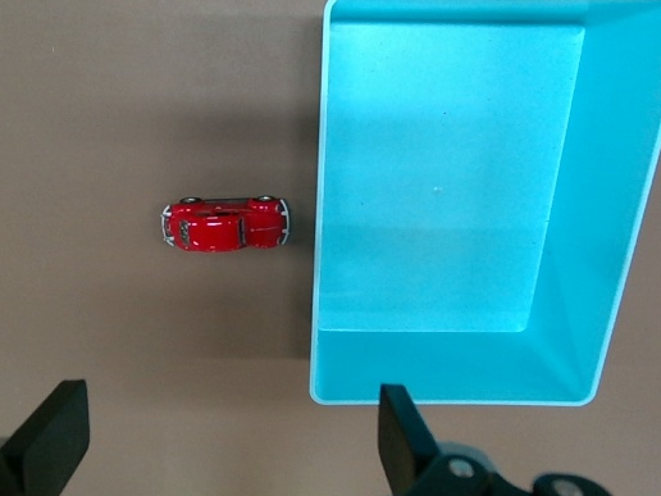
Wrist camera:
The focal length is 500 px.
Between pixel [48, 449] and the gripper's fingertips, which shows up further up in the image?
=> The gripper's fingertips
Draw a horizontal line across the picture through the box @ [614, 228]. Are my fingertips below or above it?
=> Below
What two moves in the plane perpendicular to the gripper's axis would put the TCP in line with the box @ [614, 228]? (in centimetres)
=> 28.3 cm to the right and 2.4 cm up
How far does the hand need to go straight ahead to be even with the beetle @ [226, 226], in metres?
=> 0.269 m
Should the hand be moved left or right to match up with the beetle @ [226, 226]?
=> Left
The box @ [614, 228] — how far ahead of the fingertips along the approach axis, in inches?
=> 8.8 in
